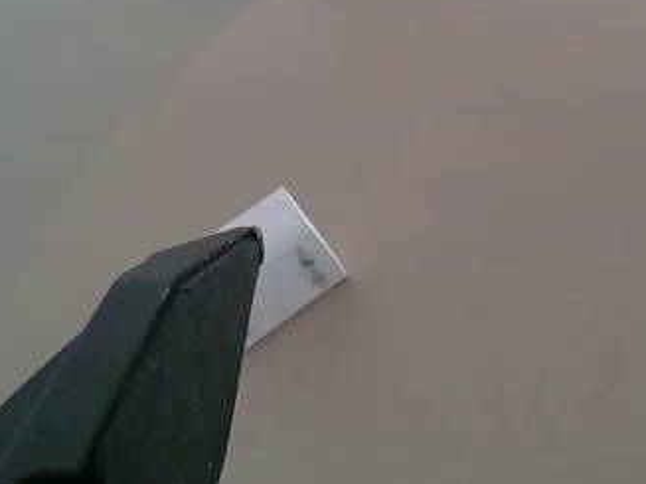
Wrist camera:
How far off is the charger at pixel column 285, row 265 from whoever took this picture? About 10.5in.
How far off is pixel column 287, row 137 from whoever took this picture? About 12.9in.
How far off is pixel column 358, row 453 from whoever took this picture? About 9.4in.
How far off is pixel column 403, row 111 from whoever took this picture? About 12.1in.
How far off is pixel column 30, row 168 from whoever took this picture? About 15.4in.
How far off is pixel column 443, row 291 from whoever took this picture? About 10.1in.
